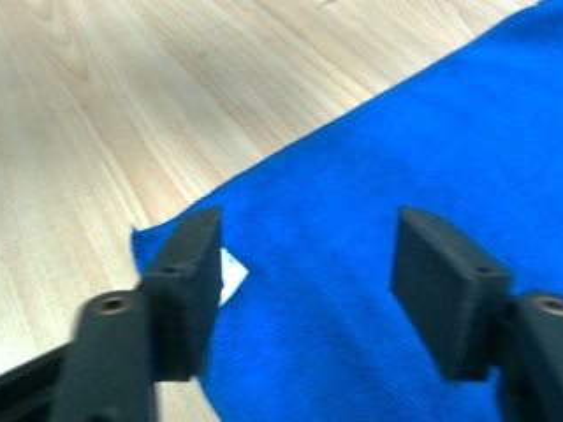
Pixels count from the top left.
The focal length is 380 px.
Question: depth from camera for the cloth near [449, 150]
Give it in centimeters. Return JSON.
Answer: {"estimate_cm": 19.6}

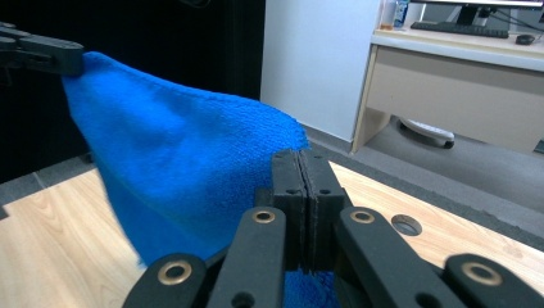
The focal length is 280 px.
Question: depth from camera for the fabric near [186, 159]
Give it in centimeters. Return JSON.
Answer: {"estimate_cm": 16.5}

